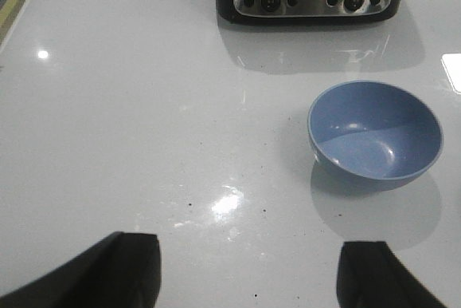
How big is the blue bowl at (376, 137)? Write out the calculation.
Physical span ≈ 13.4 cm
Edge pixels: (309, 114), (437, 157)
Span in the image = sqrt((437 - 309)^2 + (157 - 114)^2) = 135 px
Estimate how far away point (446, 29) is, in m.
0.58
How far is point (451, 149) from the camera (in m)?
0.45
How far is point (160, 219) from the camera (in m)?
0.40
